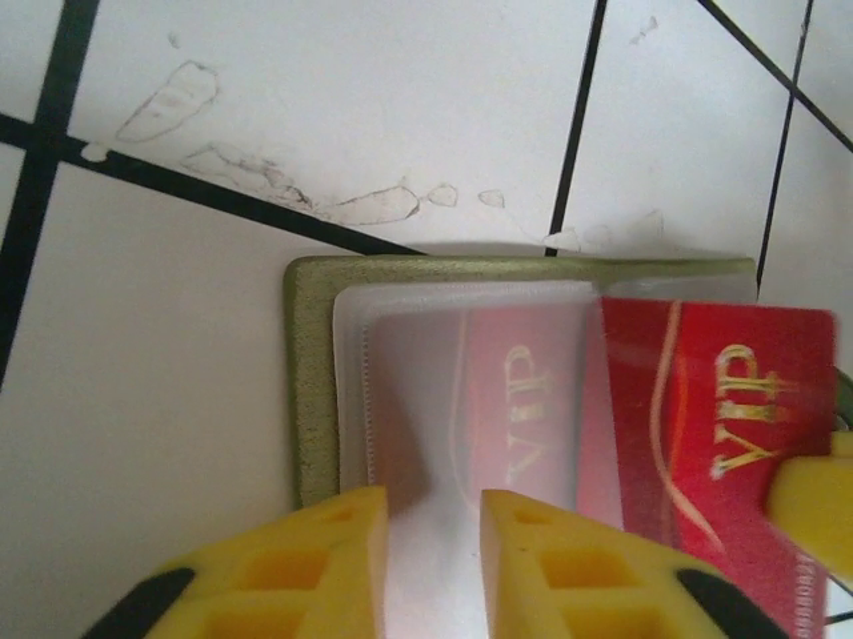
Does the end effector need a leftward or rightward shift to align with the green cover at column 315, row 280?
Left.
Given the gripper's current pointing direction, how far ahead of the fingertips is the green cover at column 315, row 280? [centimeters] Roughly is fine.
2 cm.
